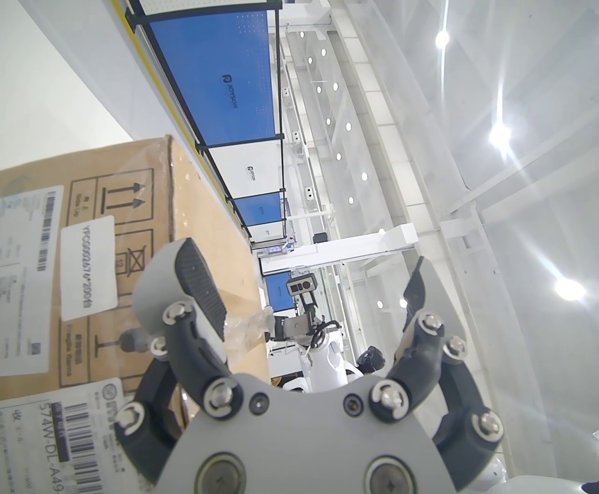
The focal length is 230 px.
[request] I want the one farther from the camera, the box near [94, 225] or the spot at [178, 301].
[reply] the box near [94, 225]
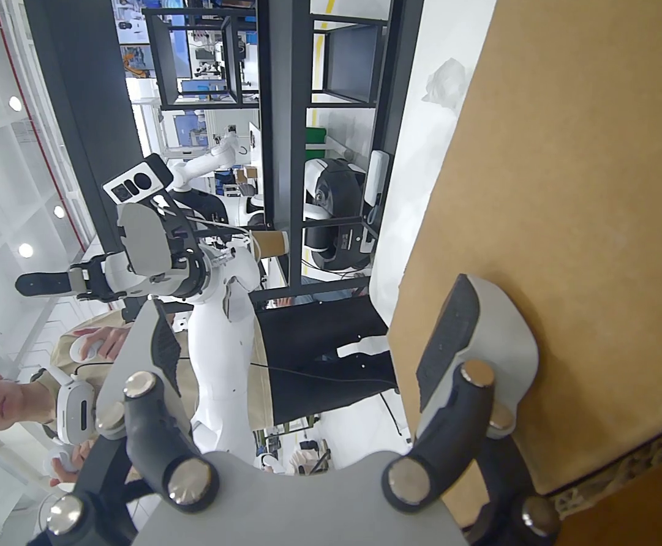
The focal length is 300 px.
[request] I want the one farther from the camera, the cardboard box near [574, 188] or the spot at [67, 18].
[reply] the spot at [67, 18]
